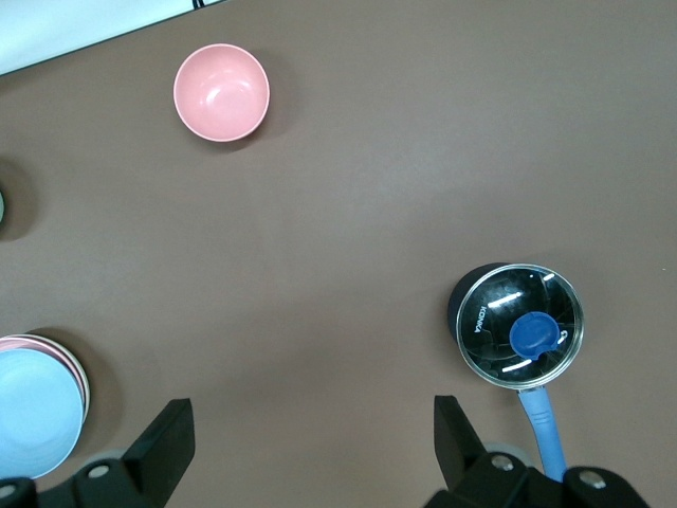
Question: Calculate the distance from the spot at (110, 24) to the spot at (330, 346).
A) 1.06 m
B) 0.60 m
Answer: B

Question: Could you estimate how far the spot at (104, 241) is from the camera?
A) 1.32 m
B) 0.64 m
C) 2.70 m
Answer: B

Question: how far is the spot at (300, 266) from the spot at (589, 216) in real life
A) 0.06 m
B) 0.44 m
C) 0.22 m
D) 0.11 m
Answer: B

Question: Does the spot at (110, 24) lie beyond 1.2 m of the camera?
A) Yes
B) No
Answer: B

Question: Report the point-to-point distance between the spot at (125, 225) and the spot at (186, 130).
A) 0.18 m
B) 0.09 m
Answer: A

